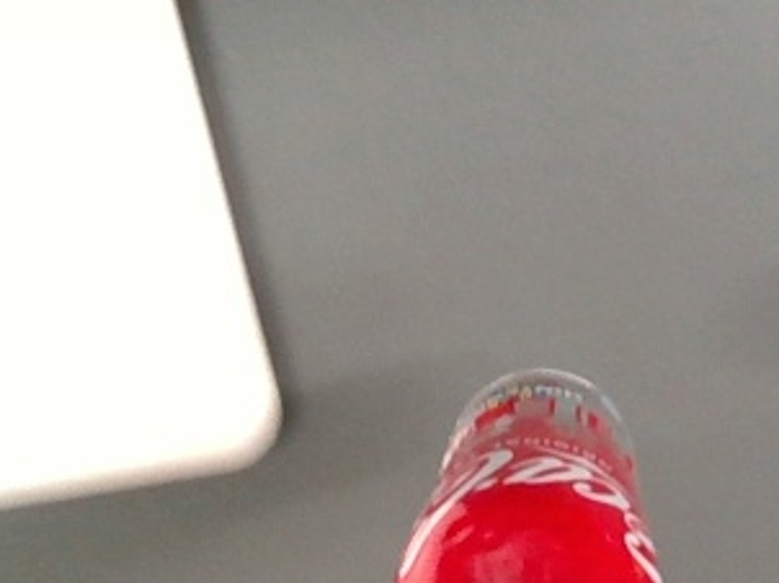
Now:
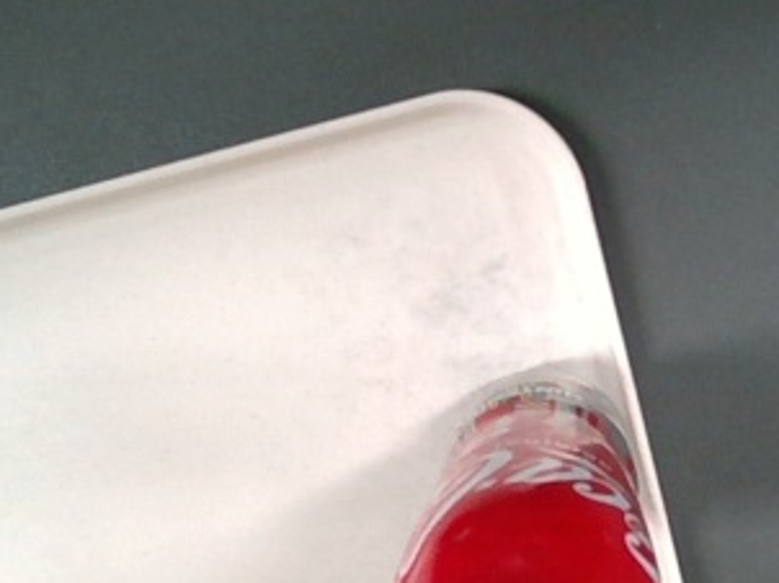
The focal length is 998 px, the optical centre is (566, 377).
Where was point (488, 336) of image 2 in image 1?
[102, 54]
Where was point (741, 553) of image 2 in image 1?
[279, 226]
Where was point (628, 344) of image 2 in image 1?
[199, 71]
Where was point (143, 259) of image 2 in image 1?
out of view
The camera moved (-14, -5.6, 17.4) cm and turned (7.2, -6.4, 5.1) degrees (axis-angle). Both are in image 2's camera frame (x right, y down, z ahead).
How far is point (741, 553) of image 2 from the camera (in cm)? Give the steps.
Same point in image 1: (279, 226)
Lens distortion: small
Without the rotation = (279, 226) rotated by (-7.2, 6.4, -5.1) degrees = (392, 375)
Parallax in x = 392 - 741 = -349 px
Pixels from centre = 392 - 566 = -174 px
Depth = (focal length * move right - pixels from centre * move ahead) / parallax = (998 * (-14) - (-174) * 17.4) / (-349) = (-13972 - (-3027.6)) / (-349) = -10944.4 / (-349) = 31.4 cm
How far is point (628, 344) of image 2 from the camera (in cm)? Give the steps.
Same point in image 1: (199, 71)
Lens distortion: small
Without the rotation = (199, 71) rotated by (-7.2, 6.4, -5.1) degrees = (311, 238)
Parallax in x = 311 - 628 = -317 px
Pixels from centre = 311 - 566 = -255 px
Depth = (focal length * move right - pixels from centre * move ahead) / parallax = (998 * (-14) - (-255) * 17.4) / (-317) = (-13972 - (-4437)) / (-317) = -9535 / (-317) = 30.1 cm
